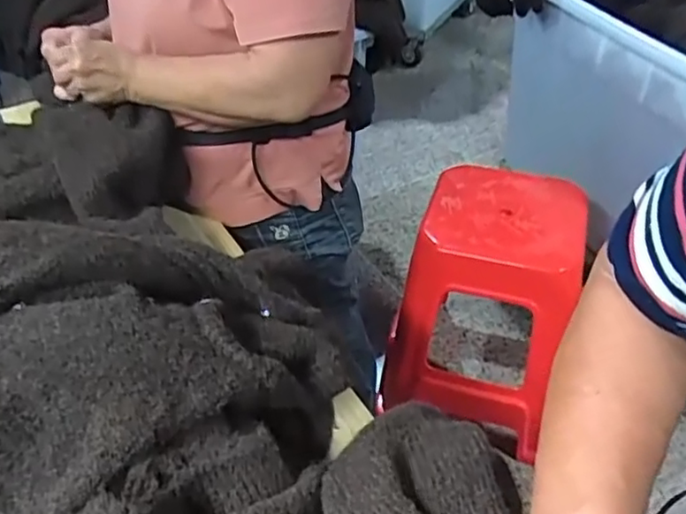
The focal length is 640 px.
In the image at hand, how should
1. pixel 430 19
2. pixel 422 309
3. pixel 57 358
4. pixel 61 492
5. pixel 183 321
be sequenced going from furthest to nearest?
pixel 430 19 → pixel 422 309 → pixel 183 321 → pixel 57 358 → pixel 61 492

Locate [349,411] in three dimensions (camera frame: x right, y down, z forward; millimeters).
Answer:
(7, 155, 641)

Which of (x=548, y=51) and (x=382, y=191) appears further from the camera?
(x=382, y=191)

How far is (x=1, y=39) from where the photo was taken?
1.293 m

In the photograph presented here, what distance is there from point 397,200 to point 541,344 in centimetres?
97.2

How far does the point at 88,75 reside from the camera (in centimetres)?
72.3

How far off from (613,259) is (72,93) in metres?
0.632

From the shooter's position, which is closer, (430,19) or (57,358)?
(57,358)

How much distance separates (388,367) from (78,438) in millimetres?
1076

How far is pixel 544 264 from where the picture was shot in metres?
1.155

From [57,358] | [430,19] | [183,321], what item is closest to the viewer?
[57,358]

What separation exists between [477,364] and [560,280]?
0.464 metres

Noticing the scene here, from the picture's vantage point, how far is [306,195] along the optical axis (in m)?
0.864

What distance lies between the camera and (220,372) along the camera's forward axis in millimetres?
524

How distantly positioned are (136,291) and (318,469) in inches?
8.49

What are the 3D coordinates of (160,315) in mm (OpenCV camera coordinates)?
(-153, 49, 539)

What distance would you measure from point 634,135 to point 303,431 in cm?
109.0

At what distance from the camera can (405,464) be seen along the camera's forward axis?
480 mm

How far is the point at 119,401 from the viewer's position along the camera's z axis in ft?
1.555

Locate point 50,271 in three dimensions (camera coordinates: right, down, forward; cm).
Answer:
(-23.5, 1.2, 51.6)

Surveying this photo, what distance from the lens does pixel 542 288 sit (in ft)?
3.862

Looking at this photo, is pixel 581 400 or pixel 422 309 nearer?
pixel 581 400

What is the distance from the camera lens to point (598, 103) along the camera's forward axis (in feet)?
4.569
